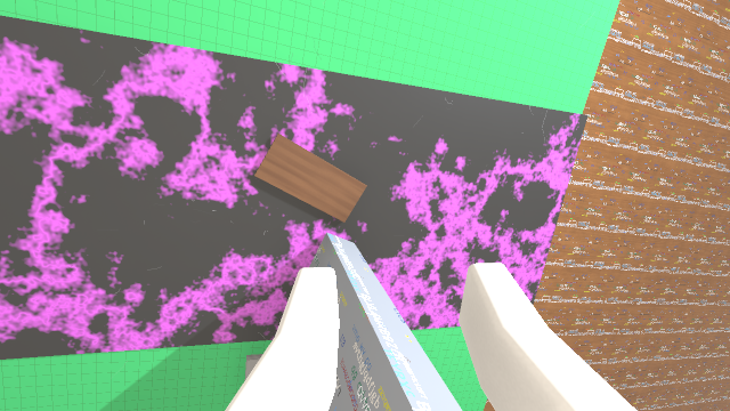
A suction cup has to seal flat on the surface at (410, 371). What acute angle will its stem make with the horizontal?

About 0 deg

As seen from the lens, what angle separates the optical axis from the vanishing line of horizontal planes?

About 67 deg

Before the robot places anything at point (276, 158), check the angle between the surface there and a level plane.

About 0 deg

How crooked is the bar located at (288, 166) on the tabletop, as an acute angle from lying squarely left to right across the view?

About 33 deg

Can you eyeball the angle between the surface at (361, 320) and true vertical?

About 0 deg

